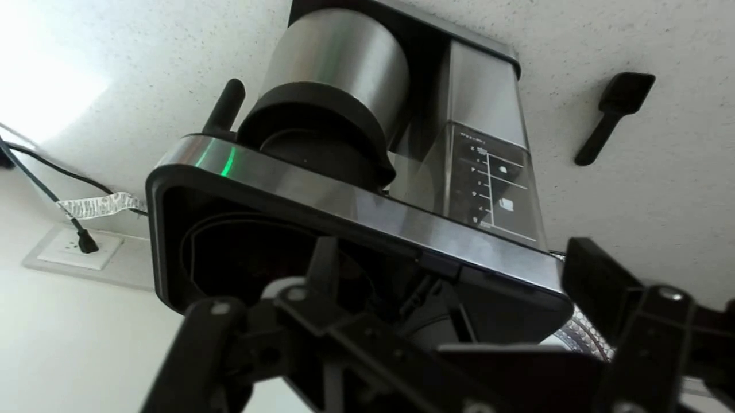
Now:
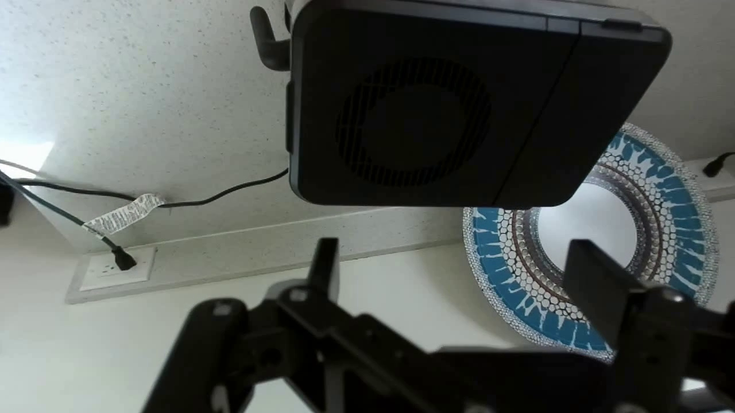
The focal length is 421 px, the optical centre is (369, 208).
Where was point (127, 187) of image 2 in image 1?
[107, 180]
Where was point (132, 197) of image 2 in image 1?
[109, 191]
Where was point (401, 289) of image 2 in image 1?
hidden
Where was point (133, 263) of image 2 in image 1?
[95, 248]
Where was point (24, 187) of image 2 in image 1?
[12, 151]
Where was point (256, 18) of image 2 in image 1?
[227, 93]
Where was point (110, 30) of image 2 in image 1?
[115, 48]
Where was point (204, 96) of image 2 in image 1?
[192, 127]
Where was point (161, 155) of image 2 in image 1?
[142, 164]
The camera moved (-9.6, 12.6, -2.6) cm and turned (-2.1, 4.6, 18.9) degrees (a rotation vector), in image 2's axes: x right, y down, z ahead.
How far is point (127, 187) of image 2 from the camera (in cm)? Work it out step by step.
In image 1: (107, 180)
Lens distortion: small
Corrected for the turn = (107, 180) rotated by (2.1, -4.6, -18.9) degrees = (61, 260)
Shift in y = 260 - 187 = 73 px
Pixels from centre = 260 - 208 = 52 px
Depth = (focal length * move down - pixels from centre * move ahead) / shift = (421 * 12.6 - 52 * (-2.6)) / 73 = (5304.6 - (-135.2)) / 73 = 5439.8 / 73 = 74.5 cm
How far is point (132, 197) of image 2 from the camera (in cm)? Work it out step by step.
In image 1: (109, 191)
Lens distortion: small
Corrected for the turn = (109, 191) rotated by (2.1, -4.6, -18.9) degrees = (67, 270)
Shift in y = 270 - 197 = 73 px
Pixels from centre = 270 - 208 = 62 px
Depth = (focal length * move down - pixels from centre * move ahead) / shift = (421 * 12.6 - 62 * (-2.6)) / 73 = (5304.6 - (-161.2)) / 73 = 5465.8 / 73 = 74.9 cm
